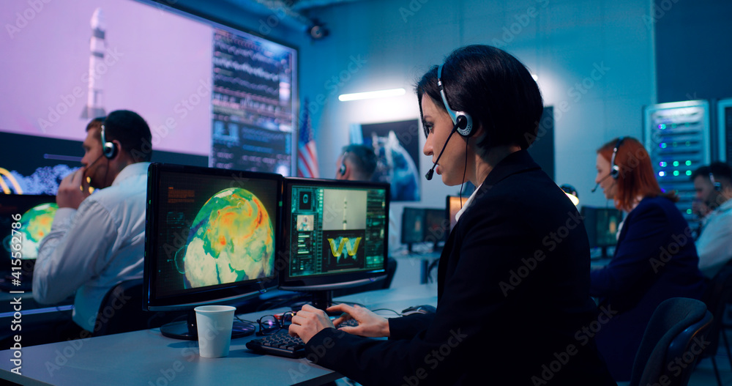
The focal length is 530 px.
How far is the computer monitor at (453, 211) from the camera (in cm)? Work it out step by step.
Edge pixels: (467, 197), (449, 232)
Actual span ≈ 23.1 cm
Apparent span = √((467 − 449)² + (232 − 197)²) = 39 px
Depth = focal length × actual span ÷ apparent span = 530 × 23.1 ÷ 39 = 313.9 cm
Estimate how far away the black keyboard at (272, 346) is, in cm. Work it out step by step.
Edge pixels: (245, 344), (305, 353)
Actual span ≈ 15.4 cm
Apparent span = √((305 − 245)² + (353 − 344)²) = 61 px
Depth = focal length × actual span ÷ apparent span = 530 × 15.4 ÷ 61 = 133.8 cm
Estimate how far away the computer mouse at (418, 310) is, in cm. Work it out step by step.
Edge pixels: (401, 312), (436, 308)
Actual span ≈ 12.5 cm
Apparent span = √((436 − 401)² + (312 − 308)²) = 35 px
Depth = focal length × actual span ÷ apparent span = 530 × 12.5 ÷ 35 = 189.3 cm
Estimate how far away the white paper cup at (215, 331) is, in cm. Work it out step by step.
Edge pixels: (215, 305), (215, 358)
Actual span ≈ 12.9 cm
Apparent span = 358 − 305 = 53 px
Depth = focal length × actual span ÷ apparent span = 530 × 12.9 ÷ 53 = 129.0 cm
